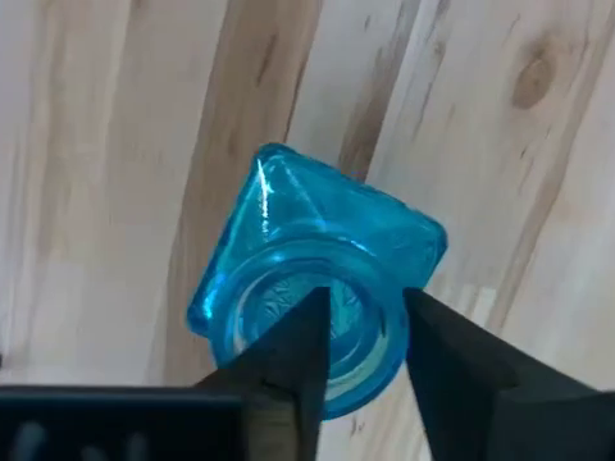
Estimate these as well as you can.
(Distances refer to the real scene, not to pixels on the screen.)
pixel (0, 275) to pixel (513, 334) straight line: 284 mm
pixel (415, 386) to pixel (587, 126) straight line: 184 mm
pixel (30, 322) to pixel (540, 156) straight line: 289 mm
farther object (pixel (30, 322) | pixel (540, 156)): pixel (30, 322)
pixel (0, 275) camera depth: 233 mm
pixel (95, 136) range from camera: 215 mm
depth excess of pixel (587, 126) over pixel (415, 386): 111 mm
